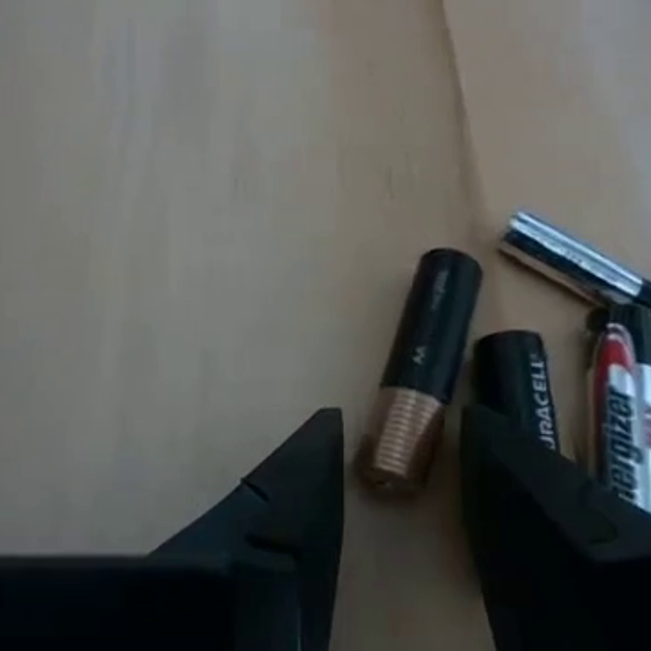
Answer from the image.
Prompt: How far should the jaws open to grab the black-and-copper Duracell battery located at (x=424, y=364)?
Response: 0.5 in

